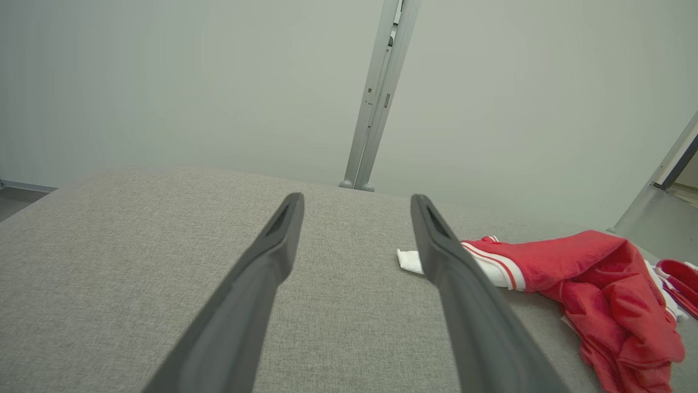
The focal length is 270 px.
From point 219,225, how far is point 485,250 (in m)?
0.304

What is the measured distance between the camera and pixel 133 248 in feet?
0.828

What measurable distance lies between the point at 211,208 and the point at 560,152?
94.8 cm

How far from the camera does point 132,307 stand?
20.3cm

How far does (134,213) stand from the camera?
297 millimetres

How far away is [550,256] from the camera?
0.884ft

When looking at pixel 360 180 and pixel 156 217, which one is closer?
pixel 156 217

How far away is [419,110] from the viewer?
0.708 meters

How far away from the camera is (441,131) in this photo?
73.8 centimetres

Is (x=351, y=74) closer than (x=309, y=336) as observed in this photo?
No

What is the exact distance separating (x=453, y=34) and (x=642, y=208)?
37.55 inches

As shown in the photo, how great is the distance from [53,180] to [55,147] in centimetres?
10.7

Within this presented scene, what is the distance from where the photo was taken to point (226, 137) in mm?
701

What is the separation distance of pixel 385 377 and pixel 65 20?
36.01 inches

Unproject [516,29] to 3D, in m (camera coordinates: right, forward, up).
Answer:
(0.410, 0.634, 0.388)

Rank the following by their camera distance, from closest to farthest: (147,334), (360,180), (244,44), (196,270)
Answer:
(147,334) < (196,270) < (244,44) < (360,180)

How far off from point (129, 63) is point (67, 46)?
143 millimetres

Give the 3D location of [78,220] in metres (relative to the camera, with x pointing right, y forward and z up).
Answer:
(-0.292, 0.275, -0.035)

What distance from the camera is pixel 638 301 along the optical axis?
0.741 ft

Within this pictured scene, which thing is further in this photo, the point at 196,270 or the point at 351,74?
the point at 351,74

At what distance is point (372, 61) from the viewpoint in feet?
2.116

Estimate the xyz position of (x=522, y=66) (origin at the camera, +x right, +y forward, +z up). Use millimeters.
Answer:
(447, 675, 315)

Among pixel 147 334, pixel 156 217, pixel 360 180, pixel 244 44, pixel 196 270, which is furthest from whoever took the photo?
pixel 360 180
